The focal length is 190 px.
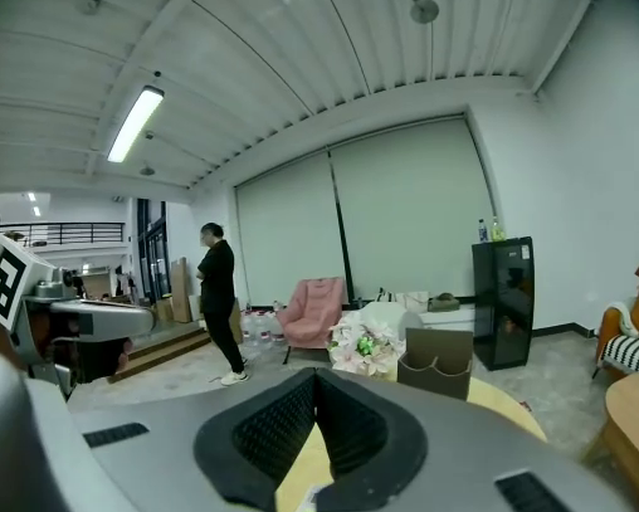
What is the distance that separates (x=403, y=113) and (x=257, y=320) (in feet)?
10.39

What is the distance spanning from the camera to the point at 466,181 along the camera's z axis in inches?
69.18

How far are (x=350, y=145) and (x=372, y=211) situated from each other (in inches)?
37.37

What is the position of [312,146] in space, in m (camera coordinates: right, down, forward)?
(-0.087, -1.487, 2.425)

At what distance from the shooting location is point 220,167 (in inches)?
113.43

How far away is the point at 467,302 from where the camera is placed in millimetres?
1745

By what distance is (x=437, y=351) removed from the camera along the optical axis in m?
0.37

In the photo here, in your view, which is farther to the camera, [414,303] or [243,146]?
[243,146]

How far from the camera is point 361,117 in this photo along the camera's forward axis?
1.96 meters

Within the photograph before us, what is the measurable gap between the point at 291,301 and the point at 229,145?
7.833 feet

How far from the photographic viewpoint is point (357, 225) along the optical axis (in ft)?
7.55

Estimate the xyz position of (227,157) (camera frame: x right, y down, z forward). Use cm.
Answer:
(-146.2, -160.0, 273.3)

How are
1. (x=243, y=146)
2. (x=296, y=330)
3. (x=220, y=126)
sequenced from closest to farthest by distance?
(x=296, y=330) < (x=220, y=126) < (x=243, y=146)

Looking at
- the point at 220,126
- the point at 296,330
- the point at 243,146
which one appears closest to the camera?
the point at 296,330

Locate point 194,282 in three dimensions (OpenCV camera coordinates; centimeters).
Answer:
(-247.9, 48.7, 333.3)

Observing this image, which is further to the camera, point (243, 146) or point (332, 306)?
point (243, 146)

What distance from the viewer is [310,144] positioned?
2357 millimetres

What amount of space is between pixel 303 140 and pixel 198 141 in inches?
56.64

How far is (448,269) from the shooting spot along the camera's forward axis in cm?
185.3

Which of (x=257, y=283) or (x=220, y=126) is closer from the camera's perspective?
(x=220, y=126)

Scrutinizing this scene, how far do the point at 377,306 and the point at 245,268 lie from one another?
85.80 inches

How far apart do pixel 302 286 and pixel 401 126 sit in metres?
2.36

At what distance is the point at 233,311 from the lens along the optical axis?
8.523 feet
